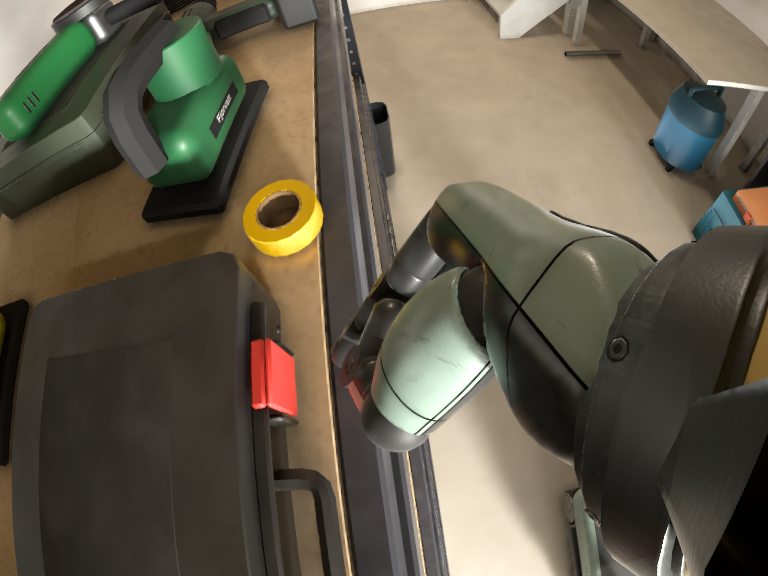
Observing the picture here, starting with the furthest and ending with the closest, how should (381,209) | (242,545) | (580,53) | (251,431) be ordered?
(580,53) > (381,209) > (251,431) > (242,545)

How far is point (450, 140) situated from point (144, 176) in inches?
76.38

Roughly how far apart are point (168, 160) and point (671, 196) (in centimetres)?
221.6

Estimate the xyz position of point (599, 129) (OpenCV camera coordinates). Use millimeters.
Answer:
(1236, -909, 1912)

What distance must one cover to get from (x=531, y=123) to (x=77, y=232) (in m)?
2.19

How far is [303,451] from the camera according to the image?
221 millimetres

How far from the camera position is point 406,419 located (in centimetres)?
10.2

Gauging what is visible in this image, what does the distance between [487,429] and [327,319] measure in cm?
126.8

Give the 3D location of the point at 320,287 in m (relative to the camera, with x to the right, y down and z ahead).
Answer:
(-0.044, 0.000, 0.269)

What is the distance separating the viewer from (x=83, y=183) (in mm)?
383

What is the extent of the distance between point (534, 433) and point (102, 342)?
0.24 metres

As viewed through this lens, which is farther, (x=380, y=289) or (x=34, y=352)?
(x=34, y=352)

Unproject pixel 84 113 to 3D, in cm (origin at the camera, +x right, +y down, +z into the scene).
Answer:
(-32.1, -18.7, 30.9)

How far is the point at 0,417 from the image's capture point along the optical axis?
24.1 cm

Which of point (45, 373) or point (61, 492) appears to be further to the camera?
point (45, 373)

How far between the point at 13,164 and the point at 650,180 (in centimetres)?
237.8

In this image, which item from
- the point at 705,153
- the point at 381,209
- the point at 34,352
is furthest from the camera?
the point at 705,153

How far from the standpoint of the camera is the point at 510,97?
6.886 ft

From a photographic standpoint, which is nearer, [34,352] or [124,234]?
[34,352]

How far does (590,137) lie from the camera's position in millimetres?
1891

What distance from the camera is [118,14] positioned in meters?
0.39

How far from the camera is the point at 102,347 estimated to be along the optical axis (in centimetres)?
19.8

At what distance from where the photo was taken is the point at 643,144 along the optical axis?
6.010ft
